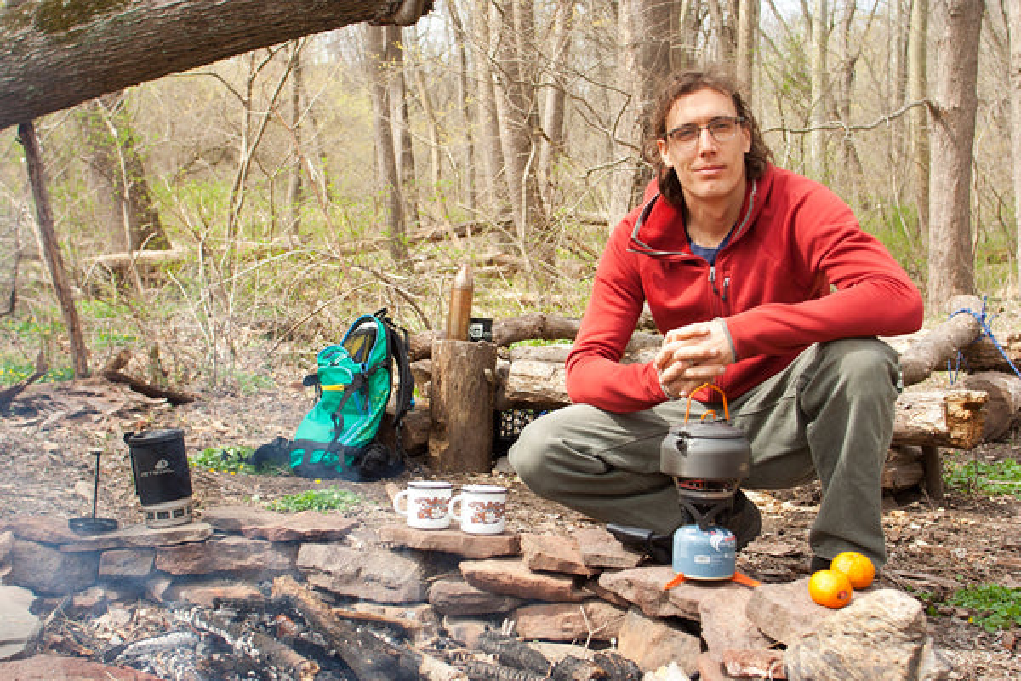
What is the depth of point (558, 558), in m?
2.87
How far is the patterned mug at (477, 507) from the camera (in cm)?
307.8
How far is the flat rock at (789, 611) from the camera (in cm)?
218.9
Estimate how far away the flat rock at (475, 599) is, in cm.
297.7
